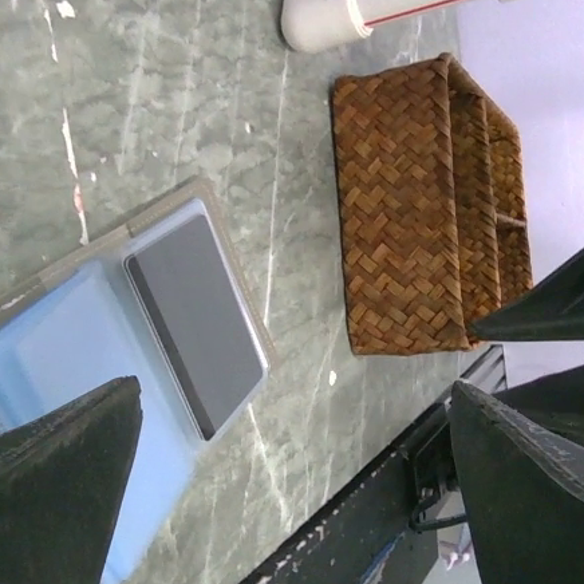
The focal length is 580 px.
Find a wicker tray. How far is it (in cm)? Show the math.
Location: (426, 139)
Edge pixels: (419, 63), (443, 349)
Apparent span = sqrt((443 - 419)^2 + (349 - 63)^2) = 287 px
Real span ≈ 17.9 cm
Distance from the camera = focal length * real span / apparent span = 580 * 17.9 / 287 = 36.2 cm
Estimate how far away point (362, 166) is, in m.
0.377
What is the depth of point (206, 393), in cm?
25.0
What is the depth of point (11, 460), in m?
0.091
